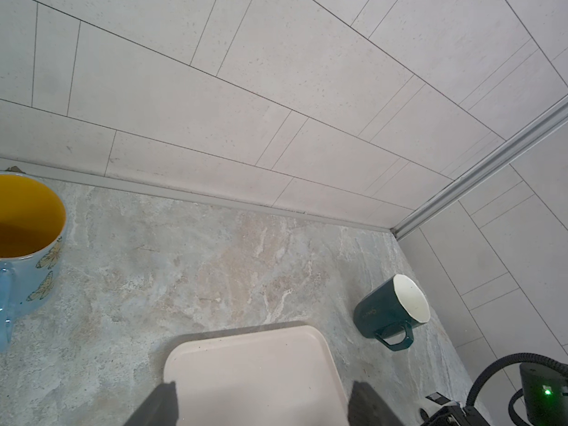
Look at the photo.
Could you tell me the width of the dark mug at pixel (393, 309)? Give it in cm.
roughly 12.2 centimetres
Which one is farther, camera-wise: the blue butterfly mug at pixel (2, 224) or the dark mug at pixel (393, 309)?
the dark mug
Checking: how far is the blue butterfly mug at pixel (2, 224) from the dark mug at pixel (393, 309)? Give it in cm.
roughly 53.6 centimetres
